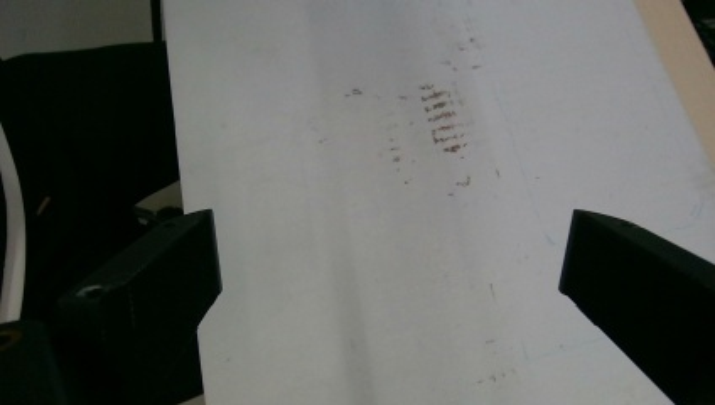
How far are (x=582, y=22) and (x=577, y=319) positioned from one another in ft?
1.027

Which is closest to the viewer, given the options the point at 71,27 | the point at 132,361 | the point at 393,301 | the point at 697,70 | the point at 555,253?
the point at 132,361

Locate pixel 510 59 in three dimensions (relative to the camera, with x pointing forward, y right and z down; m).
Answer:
(0.373, 0.156, -0.145)

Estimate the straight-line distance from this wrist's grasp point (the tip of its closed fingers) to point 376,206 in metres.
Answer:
0.205

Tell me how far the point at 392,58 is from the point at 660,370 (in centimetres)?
33.4

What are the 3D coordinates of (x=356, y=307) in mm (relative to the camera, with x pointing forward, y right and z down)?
(294, 0, 85)

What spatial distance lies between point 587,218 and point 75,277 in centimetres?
45.2

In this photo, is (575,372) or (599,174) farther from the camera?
(599,174)

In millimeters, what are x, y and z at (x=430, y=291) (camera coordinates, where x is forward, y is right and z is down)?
(304, 61, 74)

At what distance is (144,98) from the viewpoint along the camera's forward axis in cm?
44.4

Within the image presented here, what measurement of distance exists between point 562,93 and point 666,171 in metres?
0.127

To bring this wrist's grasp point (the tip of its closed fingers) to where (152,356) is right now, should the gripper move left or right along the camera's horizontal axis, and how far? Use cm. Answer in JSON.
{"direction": "left", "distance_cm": 4.7}

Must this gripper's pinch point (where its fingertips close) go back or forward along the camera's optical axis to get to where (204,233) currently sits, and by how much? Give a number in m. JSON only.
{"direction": "back", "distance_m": 0.023}

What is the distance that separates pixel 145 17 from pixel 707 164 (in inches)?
50.30

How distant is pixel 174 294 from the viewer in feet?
0.247

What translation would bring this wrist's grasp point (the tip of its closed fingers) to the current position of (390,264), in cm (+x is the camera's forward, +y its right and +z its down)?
(19.4, 1.9, 4.5)

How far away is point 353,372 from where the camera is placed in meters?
0.281

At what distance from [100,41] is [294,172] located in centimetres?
104.7

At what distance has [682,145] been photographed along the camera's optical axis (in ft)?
1.211

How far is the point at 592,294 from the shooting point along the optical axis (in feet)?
0.290

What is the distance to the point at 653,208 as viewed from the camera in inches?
13.65

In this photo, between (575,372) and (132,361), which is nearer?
(132,361)

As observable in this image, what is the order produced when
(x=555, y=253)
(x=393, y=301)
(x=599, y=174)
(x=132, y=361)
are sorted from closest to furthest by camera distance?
1. (x=132, y=361)
2. (x=393, y=301)
3. (x=555, y=253)
4. (x=599, y=174)

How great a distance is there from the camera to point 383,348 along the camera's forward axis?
288 millimetres

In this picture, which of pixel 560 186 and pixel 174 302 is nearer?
pixel 174 302

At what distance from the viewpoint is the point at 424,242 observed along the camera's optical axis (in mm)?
314

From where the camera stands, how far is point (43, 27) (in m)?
1.005
